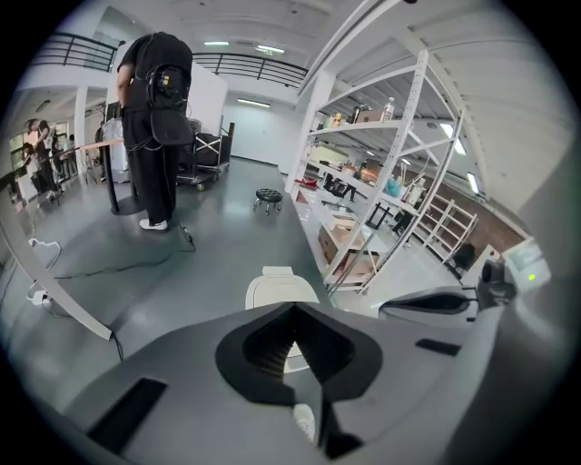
In camera coordinates, the small black wheeled stool at pixel (x=268, y=199) has a depth of 1.53 m.
The range from the camera to the point at (x=216, y=131) is 2.32 m.
With the point at (x=321, y=288) set to zero depth, the point at (x=373, y=228) sits at 2.36 m.
Comparing the point at (x=390, y=243) and the point at (x=210, y=154), the more distant object is the point at (x=390, y=243).
The distance between the camera and the point at (x=191, y=223) comes out to 1.09 m.
